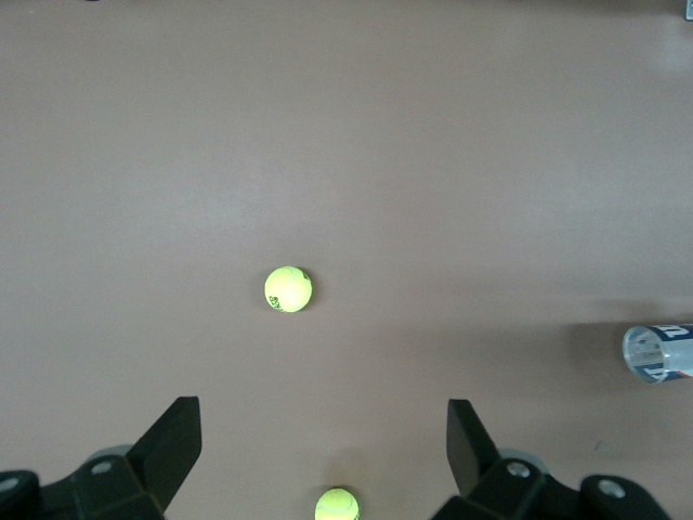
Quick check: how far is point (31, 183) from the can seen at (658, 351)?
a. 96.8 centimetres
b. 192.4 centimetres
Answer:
a
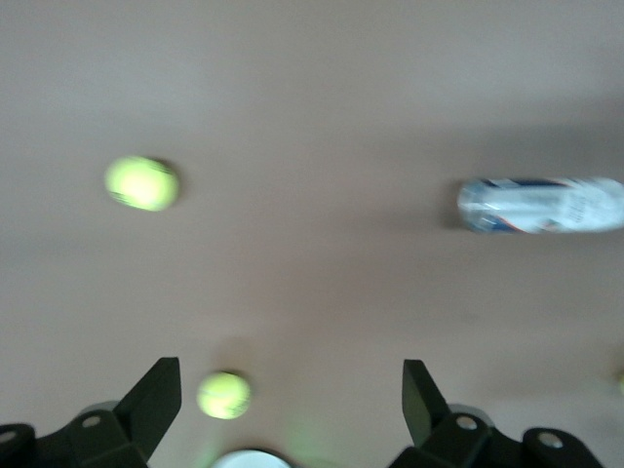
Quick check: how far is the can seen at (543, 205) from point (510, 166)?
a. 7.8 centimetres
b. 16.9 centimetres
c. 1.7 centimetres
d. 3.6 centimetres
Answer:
a
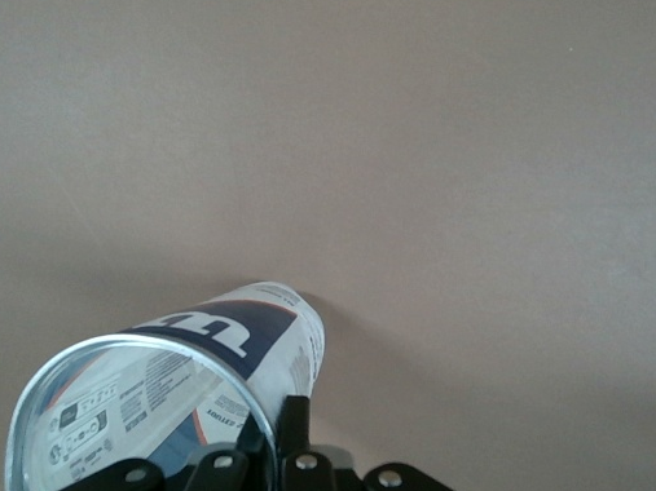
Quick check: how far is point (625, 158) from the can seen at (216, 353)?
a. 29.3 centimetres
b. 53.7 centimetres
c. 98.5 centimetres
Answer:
a
